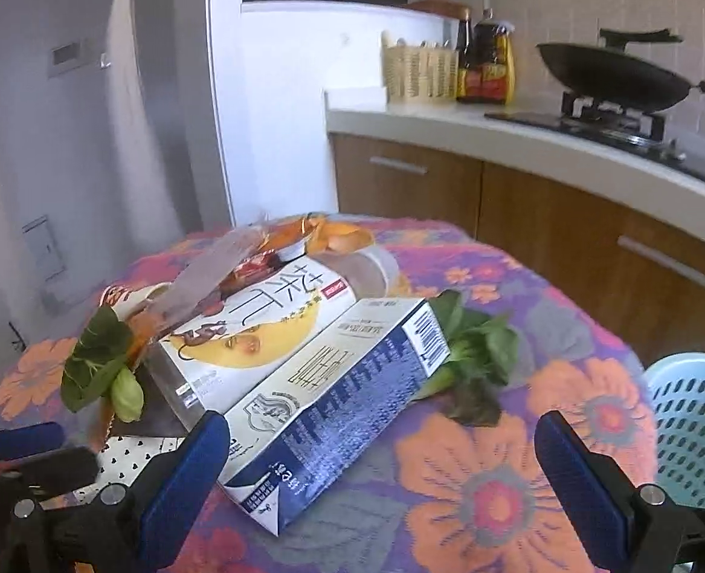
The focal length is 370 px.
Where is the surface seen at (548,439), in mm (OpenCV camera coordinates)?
(56, 43, 89)

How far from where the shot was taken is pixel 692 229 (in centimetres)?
26.8

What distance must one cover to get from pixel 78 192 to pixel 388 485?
4.377 ft

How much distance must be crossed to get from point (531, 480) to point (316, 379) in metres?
0.122

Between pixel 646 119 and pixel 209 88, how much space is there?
81.8 centimetres

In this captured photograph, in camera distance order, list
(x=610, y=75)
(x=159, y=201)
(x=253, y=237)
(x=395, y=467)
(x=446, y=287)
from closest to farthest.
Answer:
(x=395, y=467)
(x=253, y=237)
(x=446, y=287)
(x=610, y=75)
(x=159, y=201)

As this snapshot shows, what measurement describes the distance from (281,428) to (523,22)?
1169 millimetres

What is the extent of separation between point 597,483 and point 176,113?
3.621 ft

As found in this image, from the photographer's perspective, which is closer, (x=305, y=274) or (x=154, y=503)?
(x=154, y=503)

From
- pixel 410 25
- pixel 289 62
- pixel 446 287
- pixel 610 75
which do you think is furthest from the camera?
pixel 410 25

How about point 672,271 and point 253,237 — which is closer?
point 253,237

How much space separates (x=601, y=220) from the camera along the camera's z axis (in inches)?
14.87

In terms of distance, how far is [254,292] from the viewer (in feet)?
0.709

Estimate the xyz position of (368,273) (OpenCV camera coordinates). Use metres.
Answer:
(0.010, -0.009, 0.245)

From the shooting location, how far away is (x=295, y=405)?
0.492 ft

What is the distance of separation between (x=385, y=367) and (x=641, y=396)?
18.8cm

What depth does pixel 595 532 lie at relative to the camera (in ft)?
0.185

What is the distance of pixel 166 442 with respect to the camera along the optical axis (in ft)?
0.617

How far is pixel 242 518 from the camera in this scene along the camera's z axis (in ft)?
0.518

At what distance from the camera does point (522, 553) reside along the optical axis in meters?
0.124

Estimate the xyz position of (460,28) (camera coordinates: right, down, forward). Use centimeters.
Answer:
(25.9, -67.7, 76.7)

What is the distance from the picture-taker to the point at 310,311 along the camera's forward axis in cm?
20.6

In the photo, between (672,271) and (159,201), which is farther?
(159,201)
